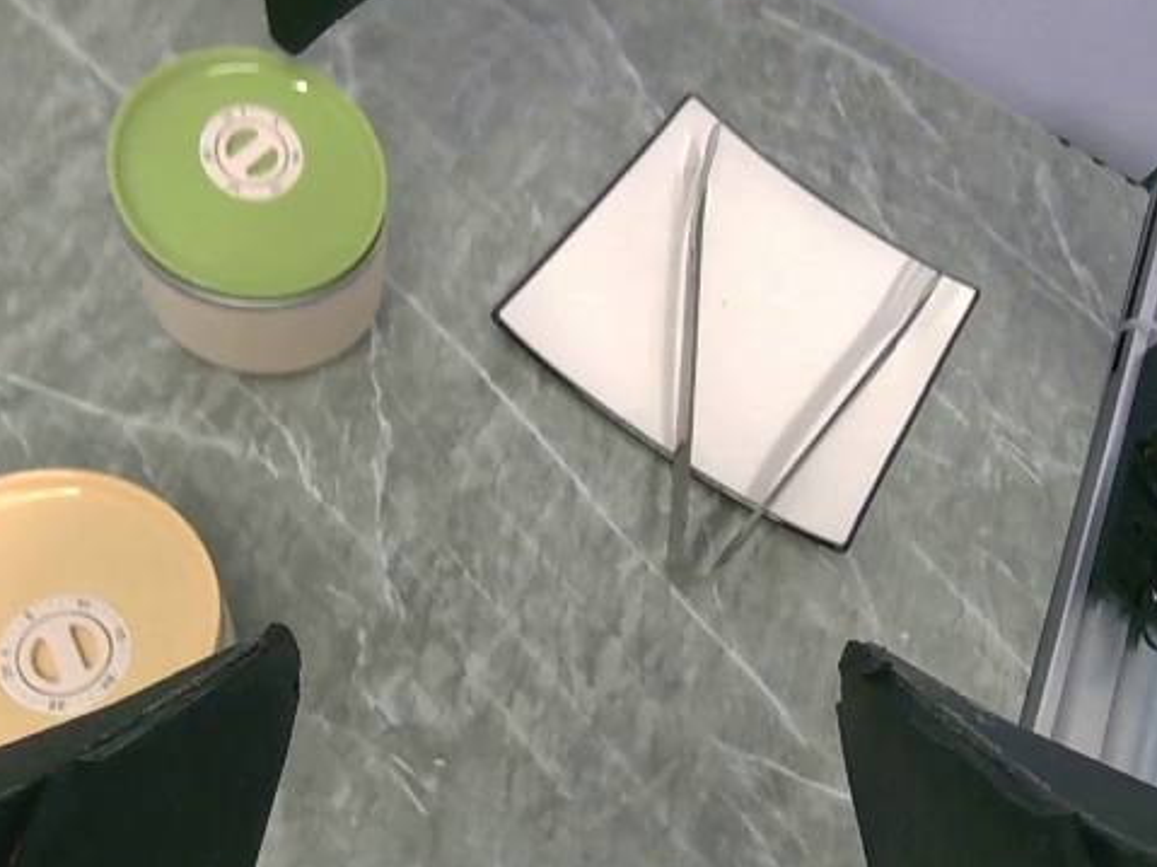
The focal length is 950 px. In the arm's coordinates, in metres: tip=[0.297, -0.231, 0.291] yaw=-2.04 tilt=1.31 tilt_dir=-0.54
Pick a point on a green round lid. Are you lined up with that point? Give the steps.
Green round lid: pixel (245, 165)
Going straight down, the gripper lands at: (441, 848)
Offset right in the image: about -0.113 m
Offset up in the image: about 0.274 m
Image right, in the arm's axes = (cos(yaw), sin(yaw)) = (cos(-2.04), sin(-2.04)) = (-0.452, -0.892)
Image up, in the arm's axes = (-sin(yaw), cos(yaw)) = (0.892, -0.452)
Move = offset right * image right + offset up * image up = -0.113 * (-0.452, -0.892) + 0.274 * (0.892, -0.452) = (0.295, -0.023) m
Target = tip + move = (0.297, -0.231) + (0.295, -0.023) = (0.592, -0.254) m
Distance to move = sqrt(0.295^2 + (-0.023)^2) = 0.296 m
Lined up (within 0.02 m)? 0.296 >= 0.02, so no
